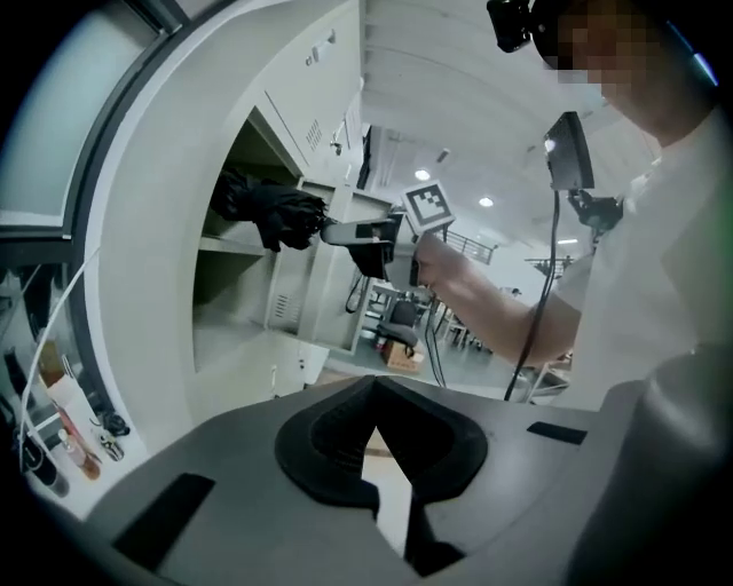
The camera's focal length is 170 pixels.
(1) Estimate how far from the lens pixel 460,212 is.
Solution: Approximately 5754 mm.
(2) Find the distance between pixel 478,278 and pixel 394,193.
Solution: Approximately 6705 mm.
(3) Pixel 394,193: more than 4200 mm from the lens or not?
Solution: Yep.
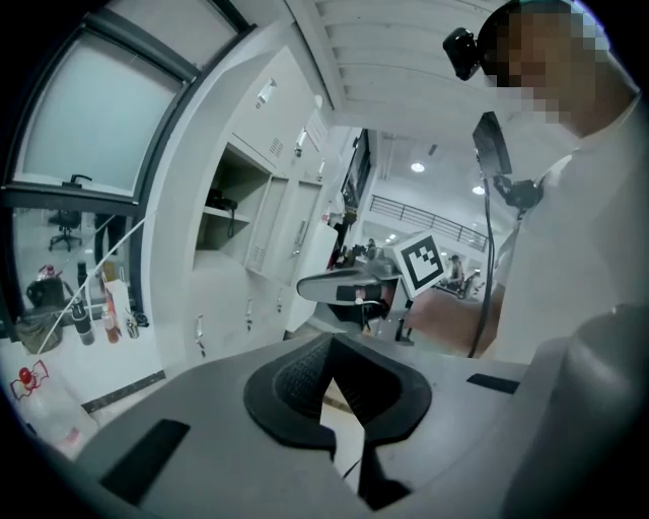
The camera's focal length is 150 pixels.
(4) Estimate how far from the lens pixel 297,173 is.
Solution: Approximately 721 mm.
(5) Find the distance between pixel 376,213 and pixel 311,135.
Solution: Approximately 5712 mm.
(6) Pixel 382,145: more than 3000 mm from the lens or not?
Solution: Yep.
